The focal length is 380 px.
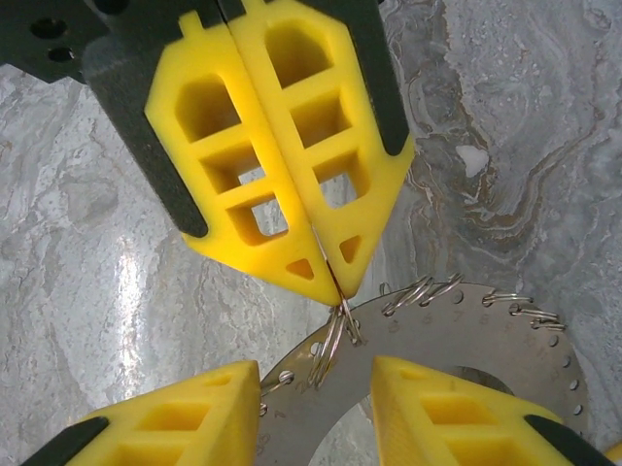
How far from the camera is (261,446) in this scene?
0.103 meters

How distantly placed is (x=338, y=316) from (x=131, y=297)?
0.134 m

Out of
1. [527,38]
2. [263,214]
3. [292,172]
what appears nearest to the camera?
[292,172]

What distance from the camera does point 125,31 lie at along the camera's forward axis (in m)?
0.063

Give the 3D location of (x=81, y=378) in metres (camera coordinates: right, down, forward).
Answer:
(-0.108, 0.068, 0.175)

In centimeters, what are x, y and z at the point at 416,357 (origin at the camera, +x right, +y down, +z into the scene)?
(3.1, 3.7, 11.2)

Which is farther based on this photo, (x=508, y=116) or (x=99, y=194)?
(x=508, y=116)

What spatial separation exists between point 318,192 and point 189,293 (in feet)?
0.446

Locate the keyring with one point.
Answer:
(457, 325)

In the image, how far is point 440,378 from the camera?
0.252 feet

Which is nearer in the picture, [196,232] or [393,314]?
[196,232]

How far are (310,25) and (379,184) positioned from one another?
0.106 ft

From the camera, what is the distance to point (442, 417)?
2.87 inches

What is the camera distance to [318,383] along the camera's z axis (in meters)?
0.105

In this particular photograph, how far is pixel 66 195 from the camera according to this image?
21.1 cm

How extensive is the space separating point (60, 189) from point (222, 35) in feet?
0.641

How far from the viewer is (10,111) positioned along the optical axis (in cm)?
23.3

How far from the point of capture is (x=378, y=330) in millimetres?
108
